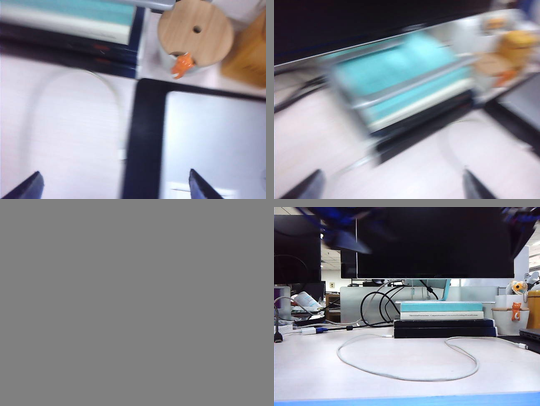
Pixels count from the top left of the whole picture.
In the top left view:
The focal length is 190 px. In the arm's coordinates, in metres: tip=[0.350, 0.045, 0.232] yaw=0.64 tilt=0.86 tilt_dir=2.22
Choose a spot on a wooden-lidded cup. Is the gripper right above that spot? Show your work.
Wooden-lidded cup: pixel (195, 30)
Going straight down, the gripper lands at: (132, 164)
Gap right in the image ≈ 0.087 m
Gap up in the image ≈ 0.179 m
Image right, in the arm's axes = (cos(yaw), sin(yaw)) = (cos(0.64), sin(0.64)) = (0.802, 0.597)
Image up, in the arm's axes = (-sin(yaw), cos(yaw)) = (-0.597, 0.802)
Move = gap right * image right + gap up * image up = 0.087 * (0.802, 0.597) + 0.179 * (-0.597, 0.802) = (-0.037, 0.195) m
Goal = tip + move = (0.350, 0.045) + (-0.037, 0.195) = (0.313, 0.240) m
Distance to move = sqrt((-0.037)^2 + 0.195^2) = 0.198 m
Lined up (within 0.02 m)? 0.198 >= 0.02, so no
